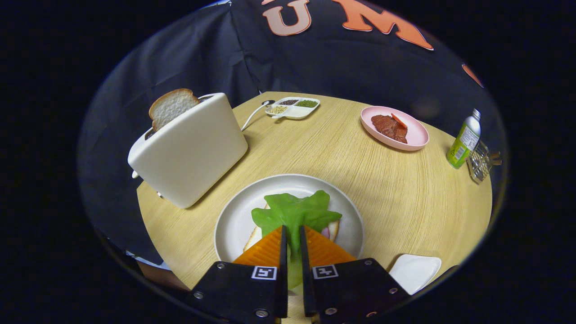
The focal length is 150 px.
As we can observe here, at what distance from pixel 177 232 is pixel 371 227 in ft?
1.107

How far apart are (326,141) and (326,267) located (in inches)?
11.55

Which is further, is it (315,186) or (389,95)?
(389,95)

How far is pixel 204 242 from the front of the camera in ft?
0.589

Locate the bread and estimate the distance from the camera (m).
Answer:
(334,229), 0.160 m

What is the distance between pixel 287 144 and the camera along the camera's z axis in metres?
0.331

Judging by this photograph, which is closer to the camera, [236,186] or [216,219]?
[216,219]

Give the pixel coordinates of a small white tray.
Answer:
[416, 269]

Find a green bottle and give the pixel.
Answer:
(463, 141)

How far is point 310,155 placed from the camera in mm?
295

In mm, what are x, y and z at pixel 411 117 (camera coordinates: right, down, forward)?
(356, -172, 306)

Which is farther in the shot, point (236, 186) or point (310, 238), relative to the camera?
point (236, 186)

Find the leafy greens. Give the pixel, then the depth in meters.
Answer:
(293,211), 0.151 meters

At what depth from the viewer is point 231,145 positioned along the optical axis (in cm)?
26.4

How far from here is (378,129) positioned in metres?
0.302

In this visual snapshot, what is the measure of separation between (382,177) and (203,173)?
0.318 meters

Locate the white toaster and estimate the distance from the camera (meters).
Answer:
(193,150), 0.195 meters

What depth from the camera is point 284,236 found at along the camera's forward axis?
0.117m

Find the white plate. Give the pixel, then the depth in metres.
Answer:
[234, 221], 0.188 metres

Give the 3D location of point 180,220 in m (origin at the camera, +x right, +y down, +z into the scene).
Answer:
(-0.219, 0.118, 0.209)

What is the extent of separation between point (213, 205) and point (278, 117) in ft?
1.018

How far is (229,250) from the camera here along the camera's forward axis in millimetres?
154

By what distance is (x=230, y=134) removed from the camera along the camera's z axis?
0.823ft
